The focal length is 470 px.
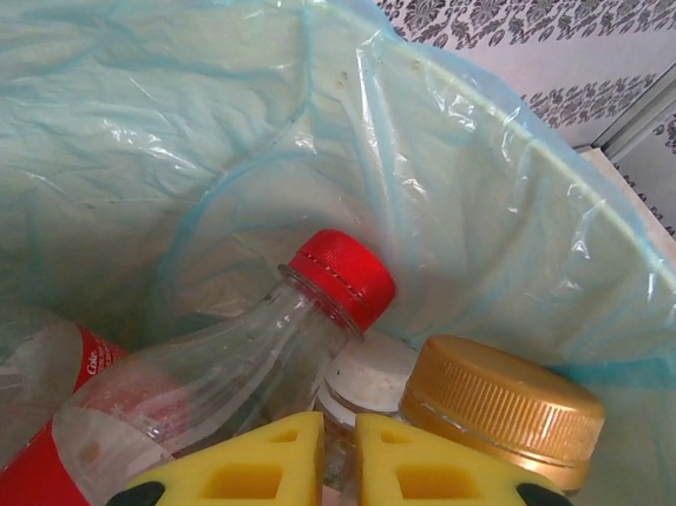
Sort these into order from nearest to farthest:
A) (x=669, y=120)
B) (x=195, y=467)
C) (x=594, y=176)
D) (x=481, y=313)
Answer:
1. (x=195, y=467)
2. (x=594, y=176)
3. (x=481, y=313)
4. (x=669, y=120)

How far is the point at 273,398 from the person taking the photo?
13.4cm

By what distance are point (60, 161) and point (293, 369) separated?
0.095 meters

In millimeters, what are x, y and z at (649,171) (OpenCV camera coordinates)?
(439, -114, 651)

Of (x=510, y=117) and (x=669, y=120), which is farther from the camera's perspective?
(x=669, y=120)

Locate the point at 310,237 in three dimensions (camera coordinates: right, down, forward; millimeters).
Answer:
(-8, -5, 139)

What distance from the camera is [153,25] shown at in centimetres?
10.9

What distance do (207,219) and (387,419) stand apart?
9.9cm

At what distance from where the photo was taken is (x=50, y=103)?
4.92 inches

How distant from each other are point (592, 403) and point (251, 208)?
104 mm

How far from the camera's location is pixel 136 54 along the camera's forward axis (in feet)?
0.377

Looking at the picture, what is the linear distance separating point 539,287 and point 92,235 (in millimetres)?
148

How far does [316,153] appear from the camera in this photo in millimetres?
121

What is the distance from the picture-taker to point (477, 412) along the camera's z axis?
8.4 cm

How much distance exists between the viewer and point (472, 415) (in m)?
0.084

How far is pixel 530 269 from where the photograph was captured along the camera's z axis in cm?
9.9

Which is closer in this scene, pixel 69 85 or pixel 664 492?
pixel 664 492

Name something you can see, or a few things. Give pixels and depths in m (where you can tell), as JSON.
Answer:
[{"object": "white cap", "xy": [375, 374], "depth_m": 0.129}, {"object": "clear red-capped bottle", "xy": [250, 356]}, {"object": "gold-capped bottle", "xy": [504, 409], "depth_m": 0.082}]
